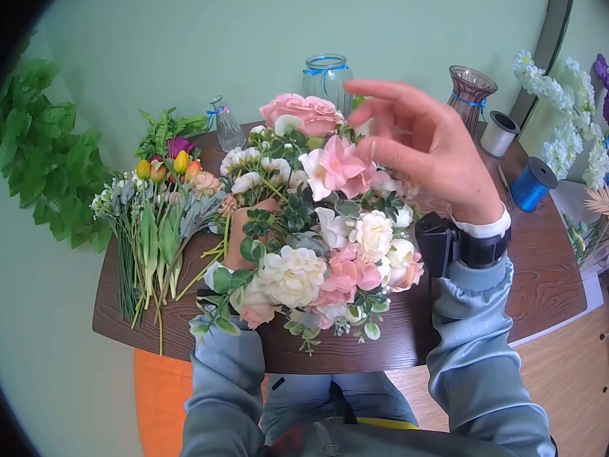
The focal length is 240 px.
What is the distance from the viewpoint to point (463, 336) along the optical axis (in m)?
0.212

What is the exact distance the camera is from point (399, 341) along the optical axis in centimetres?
31.0

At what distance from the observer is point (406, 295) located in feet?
1.107

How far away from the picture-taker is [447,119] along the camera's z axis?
0.139 meters

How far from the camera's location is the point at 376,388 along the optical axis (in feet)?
1.391

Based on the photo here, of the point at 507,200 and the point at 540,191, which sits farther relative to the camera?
the point at 507,200

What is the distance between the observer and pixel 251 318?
176 millimetres

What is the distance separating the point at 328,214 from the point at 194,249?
345 mm

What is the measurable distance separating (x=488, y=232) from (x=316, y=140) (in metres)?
0.168

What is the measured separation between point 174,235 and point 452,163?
1.474ft

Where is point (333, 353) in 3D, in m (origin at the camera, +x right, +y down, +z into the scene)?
(0.037, 0.181, 0.313)

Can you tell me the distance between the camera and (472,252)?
0.602 ft

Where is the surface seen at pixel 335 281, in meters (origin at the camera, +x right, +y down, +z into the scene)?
(0.022, 0.038, 0.169)

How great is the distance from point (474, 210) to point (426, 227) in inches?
1.94

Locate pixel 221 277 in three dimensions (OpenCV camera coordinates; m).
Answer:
(-0.065, 0.037, 0.177)

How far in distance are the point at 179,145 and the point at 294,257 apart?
469 millimetres

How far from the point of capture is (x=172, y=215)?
44.6cm

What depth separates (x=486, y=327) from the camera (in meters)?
0.198

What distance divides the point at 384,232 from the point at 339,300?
0.208 feet
